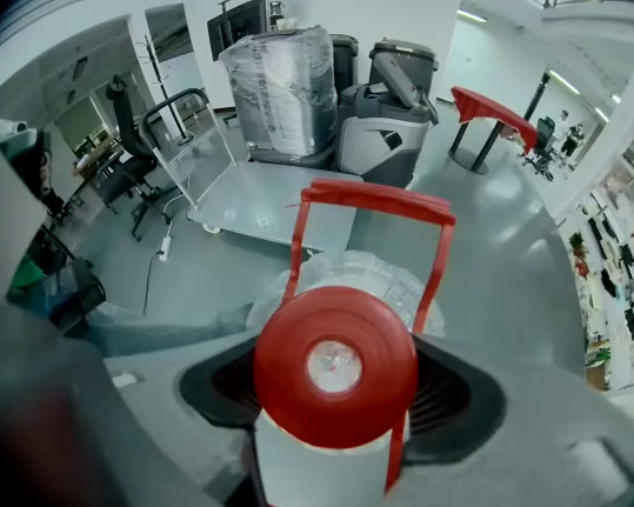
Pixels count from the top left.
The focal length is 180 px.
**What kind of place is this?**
An indoor office or workshop space with a smooth grey floor

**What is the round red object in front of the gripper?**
It is the red cap of a large clear bottle with a red carrying handle.

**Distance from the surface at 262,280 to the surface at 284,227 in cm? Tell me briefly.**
Just about 33.0 cm.

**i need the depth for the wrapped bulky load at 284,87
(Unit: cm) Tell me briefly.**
Looks like 84.2 cm.

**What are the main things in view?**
A capped bottle, a platform cart, office chairs, grey machines and a table

